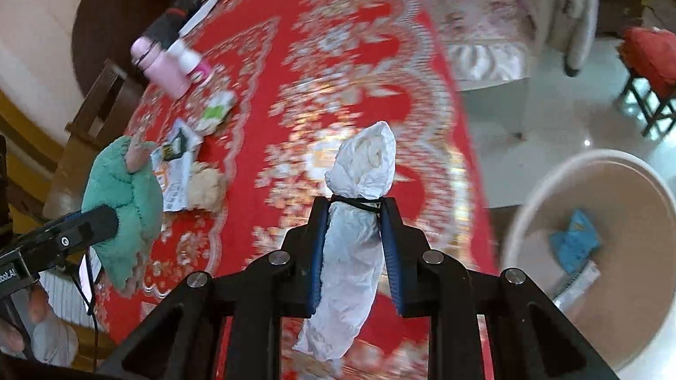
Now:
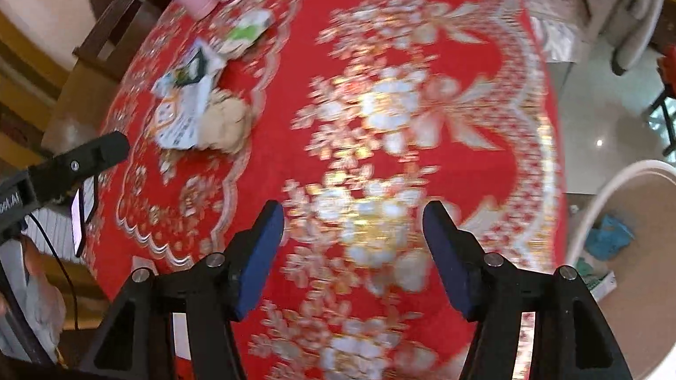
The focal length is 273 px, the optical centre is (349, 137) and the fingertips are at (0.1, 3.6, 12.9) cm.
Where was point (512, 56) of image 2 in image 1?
[422, 99]
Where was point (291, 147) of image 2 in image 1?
[255, 201]
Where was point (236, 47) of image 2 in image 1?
[209, 125]
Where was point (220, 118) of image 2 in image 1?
[201, 184]
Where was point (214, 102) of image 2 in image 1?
[196, 172]
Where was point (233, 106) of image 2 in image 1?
[210, 174]
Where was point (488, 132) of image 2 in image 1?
[400, 167]
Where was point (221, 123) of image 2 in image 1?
[202, 188]
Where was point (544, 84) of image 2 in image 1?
[453, 116]
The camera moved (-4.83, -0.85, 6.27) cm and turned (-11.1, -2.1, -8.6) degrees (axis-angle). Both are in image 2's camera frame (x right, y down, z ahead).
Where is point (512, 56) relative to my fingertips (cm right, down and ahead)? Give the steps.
Same point in image 1: (422, 99)
Lens distortion: too large to triangulate
Depth by eye ≈ 20.3 cm
Right of the camera ≈ 14.6 cm
Down from the camera ≈ -7.2 cm
From the fingertips = (right, down, depth) − fingertips = (14.6, -7.2, 20.3) − (0.1, 3.6, 12.9) = (14.5, -10.8, 7.4) cm
Is that point where the fingertips would close? no
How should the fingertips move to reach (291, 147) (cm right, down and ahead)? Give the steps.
Same point in image 1: (255, 201)
Lens distortion: too large to triangulate
Depth by eye ≈ 23.7 cm
Right of the camera = (x − centre x) × depth ÷ focal length = (291 − 349) × 23.7 ÷ 273 = -5.0 cm
Down from the camera = (y − centre y) × depth ÷ focal length = (147 − 137) × 23.7 ÷ 273 = 0.9 cm
From the fingertips = (right, down, depth) − fingertips = (-5.0, 0.9, 23.7) − (0.1, 3.6, 12.9) = (-5.1, -2.7, 10.8) cm
Is that point where the fingertips would close? no
